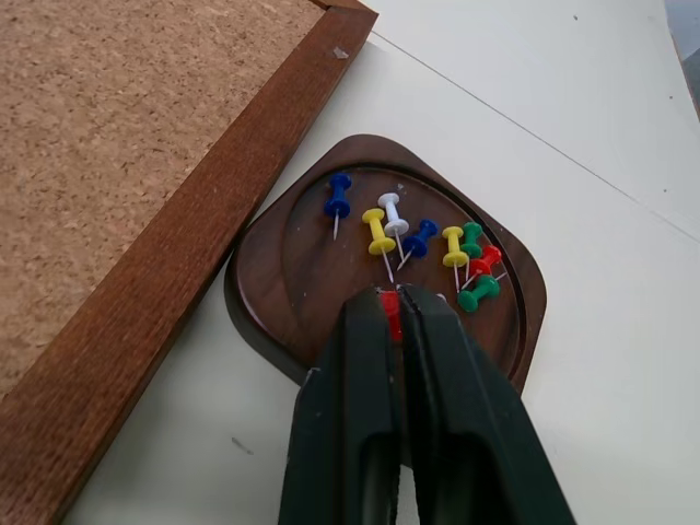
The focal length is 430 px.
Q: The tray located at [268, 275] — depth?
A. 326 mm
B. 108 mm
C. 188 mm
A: B
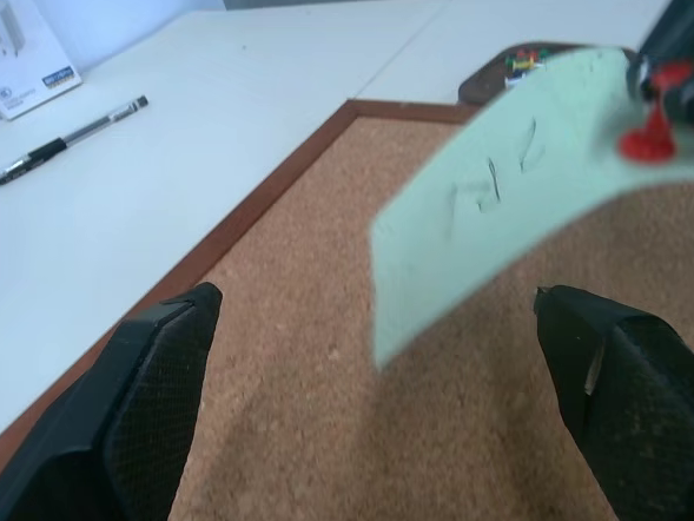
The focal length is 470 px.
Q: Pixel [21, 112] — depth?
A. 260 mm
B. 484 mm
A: B
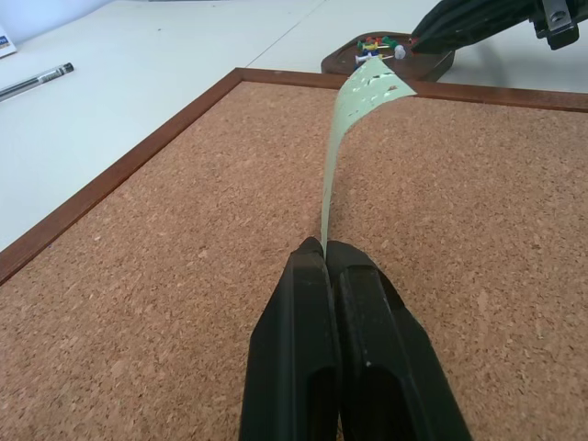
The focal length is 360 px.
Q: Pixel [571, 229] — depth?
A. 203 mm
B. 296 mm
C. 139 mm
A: C
